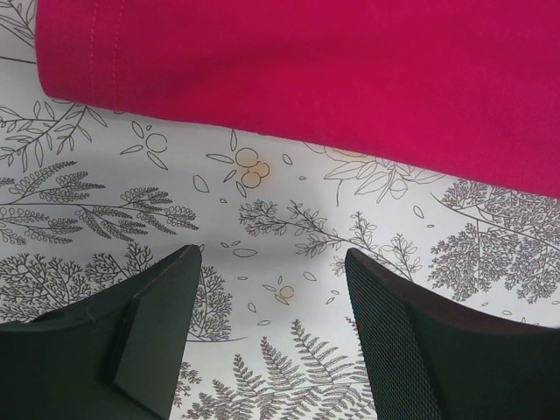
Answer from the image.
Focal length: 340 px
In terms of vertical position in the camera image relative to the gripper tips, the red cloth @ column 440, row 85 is further up.
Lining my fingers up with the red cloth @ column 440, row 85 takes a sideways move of 7.1 cm right.
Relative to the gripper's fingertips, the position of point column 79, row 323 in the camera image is lower.
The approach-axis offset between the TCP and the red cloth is 5.1 cm.
